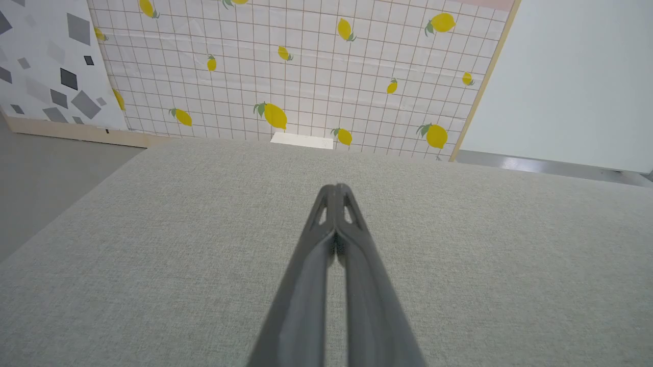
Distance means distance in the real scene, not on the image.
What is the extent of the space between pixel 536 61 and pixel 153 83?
4.621 feet

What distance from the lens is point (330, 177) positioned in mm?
347

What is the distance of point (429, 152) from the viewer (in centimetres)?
94.3

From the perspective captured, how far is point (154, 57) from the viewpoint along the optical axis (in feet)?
2.651

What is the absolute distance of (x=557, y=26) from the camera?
85.0 centimetres

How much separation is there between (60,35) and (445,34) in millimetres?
1225

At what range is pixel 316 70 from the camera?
2.657 feet

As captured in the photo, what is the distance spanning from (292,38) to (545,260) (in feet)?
2.589

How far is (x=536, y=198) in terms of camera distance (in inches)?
13.43

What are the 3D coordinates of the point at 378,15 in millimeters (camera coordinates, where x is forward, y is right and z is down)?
(716, 156, -461)

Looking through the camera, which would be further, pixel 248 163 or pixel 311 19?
pixel 311 19

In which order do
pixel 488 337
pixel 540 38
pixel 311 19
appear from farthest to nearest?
1. pixel 540 38
2. pixel 311 19
3. pixel 488 337

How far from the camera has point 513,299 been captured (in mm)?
203

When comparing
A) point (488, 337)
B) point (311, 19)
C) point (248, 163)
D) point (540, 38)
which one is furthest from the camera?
point (540, 38)

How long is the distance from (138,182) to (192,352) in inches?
9.22

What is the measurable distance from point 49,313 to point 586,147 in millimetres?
1696

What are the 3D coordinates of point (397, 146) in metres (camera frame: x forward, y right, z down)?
(0.942, 0.275, -0.107)

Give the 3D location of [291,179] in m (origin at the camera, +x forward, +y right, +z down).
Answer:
(0.336, -0.044, 0.006)

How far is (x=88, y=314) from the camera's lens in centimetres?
17.2

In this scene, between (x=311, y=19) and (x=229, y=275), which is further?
(x=311, y=19)

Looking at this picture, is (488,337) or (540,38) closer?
(488,337)

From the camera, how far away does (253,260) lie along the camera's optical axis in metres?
0.221

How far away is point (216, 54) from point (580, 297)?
3.145 feet
